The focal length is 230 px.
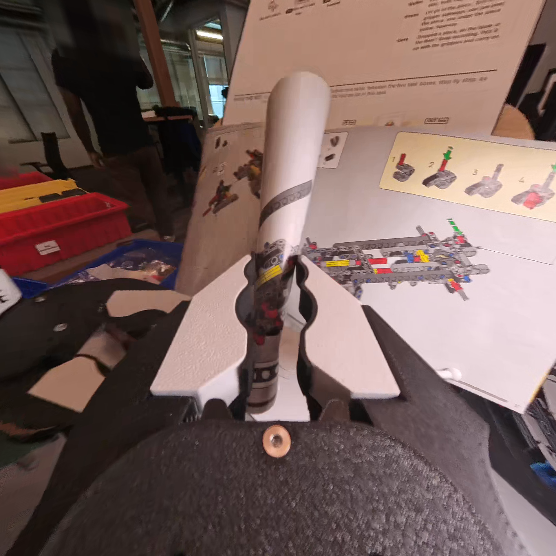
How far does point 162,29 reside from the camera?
169.79 inches

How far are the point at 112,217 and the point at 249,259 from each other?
2.577 feet

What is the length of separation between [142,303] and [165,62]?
186.41 inches

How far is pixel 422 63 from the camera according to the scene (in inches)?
7.56

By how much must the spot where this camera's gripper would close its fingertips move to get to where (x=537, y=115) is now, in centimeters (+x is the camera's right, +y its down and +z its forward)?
(129.6, -79.8, 101.0)

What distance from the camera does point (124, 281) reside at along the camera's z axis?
18.4cm

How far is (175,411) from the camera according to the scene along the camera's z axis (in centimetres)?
5.8

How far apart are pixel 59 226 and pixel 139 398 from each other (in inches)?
31.23

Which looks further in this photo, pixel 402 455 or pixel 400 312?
pixel 400 312

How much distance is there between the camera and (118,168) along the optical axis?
1773mm

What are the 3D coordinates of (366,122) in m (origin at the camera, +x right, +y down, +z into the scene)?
(0.081, -0.143, 0.215)

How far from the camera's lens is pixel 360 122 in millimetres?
217

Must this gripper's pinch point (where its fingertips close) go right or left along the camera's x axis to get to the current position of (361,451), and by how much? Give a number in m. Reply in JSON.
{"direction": "right", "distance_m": 0.017}

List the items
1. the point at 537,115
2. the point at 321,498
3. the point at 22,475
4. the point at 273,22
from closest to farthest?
the point at 321,498, the point at 273,22, the point at 22,475, the point at 537,115

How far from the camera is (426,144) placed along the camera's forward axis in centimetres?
17.9

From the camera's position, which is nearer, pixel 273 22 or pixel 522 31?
pixel 522 31

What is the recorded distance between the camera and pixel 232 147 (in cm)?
27.6

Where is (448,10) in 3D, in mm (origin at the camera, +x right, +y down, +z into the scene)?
(134, -210, 183)

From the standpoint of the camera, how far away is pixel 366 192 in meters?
0.20

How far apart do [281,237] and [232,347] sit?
0.08 metres

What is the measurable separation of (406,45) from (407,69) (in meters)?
0.02

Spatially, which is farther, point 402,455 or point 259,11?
point 259,11

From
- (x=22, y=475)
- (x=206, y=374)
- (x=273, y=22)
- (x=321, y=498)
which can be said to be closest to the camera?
(x=321, y=498)

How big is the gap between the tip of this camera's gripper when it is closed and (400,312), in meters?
0.12

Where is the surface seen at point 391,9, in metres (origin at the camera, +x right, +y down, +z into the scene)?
(0.099, -0.236, 0.204)

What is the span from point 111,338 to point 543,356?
0.32m

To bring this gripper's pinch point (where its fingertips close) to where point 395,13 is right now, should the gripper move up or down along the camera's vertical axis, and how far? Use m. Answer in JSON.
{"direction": "up", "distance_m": 0.216}
